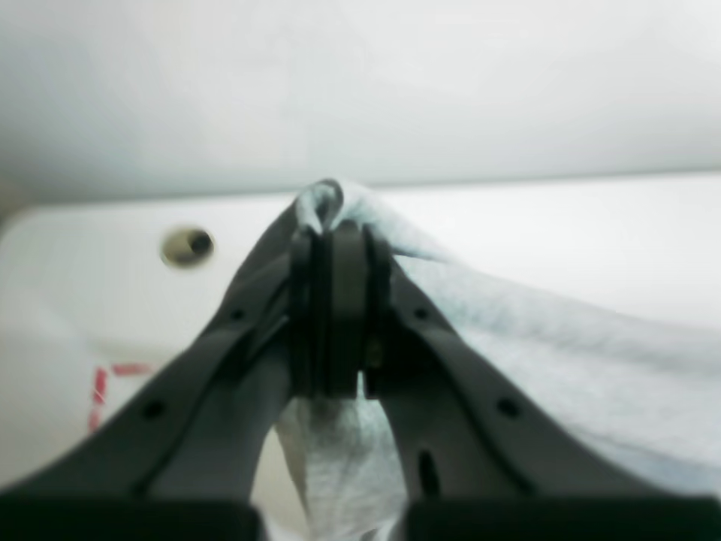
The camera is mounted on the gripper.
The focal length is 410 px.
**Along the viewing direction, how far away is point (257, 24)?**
410 millimeters

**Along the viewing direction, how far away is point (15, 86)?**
418 millimeters

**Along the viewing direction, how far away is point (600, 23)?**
459 millimeters

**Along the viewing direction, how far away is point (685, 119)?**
567 millimeters

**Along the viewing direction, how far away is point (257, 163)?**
534 millimeters

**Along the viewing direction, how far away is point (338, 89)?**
475 millimeters

